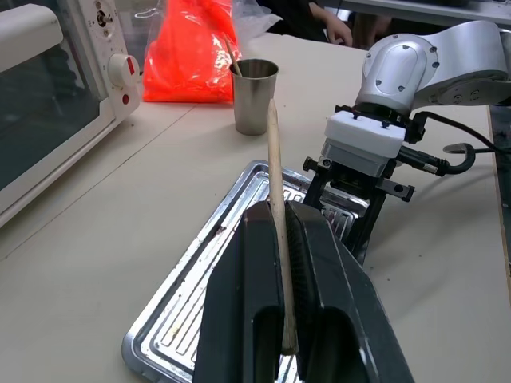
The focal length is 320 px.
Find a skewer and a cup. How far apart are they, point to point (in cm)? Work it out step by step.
Skewer: pixel (275, 192), depth ≈ 9.8 cm
Cup: pixel (254, 96), depth ≈ 40.0 cm
Gap across the image ≈ 12.4 cm
Depth gap = 40.0 - 9.8 = 30.2 cm
Distance = sqrt(gap across the image^2 + depth gap^2) = sqrt(12.4^2 + 30.2^2) = 32.6 cm
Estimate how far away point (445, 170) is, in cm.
25.8
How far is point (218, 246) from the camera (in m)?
0.30
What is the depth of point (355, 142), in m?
0.23
